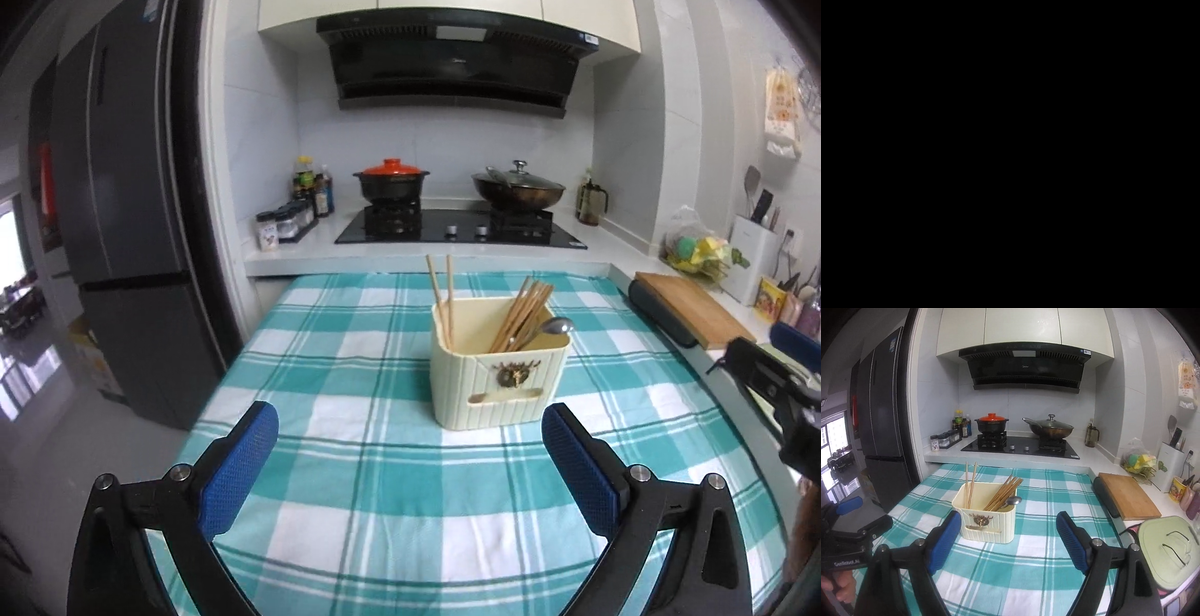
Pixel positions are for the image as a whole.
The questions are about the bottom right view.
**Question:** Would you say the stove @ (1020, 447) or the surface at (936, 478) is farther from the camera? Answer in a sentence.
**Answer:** Between the stove @ (1020, 447) and the surface at (936, 478), the more distant from the lens is the stove @ (1020, 447).

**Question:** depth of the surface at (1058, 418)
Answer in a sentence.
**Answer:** The picture puts the surface at (1058, 418) at a depth of 115.2 centimeters.

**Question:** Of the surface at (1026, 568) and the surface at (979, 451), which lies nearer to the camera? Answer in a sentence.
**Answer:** Depth-wise, of the surface at (1026, 568) and the surface at (979, 451), the nearer is the surface at (1026, 568).

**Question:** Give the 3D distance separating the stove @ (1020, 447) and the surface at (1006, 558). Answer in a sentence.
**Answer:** Measured point to point, the stove @ (1020, 447) and the surface at (1006, 558) are 72.3 centimeters apart.

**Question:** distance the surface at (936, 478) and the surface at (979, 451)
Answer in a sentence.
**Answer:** The estimated distance from the surface at (979, 451) to the surface at (936, 478) is 32.3 centimeters.

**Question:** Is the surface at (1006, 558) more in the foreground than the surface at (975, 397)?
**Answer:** yes

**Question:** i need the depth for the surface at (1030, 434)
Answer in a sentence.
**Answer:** The surface at (1030, 434) is at a depth of 124.3 centimeters.

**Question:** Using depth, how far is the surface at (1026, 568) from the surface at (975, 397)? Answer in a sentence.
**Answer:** The actual distance between the surface at (1026, 568) and the surface at (975, 397) is close to 132.2 centimeters.

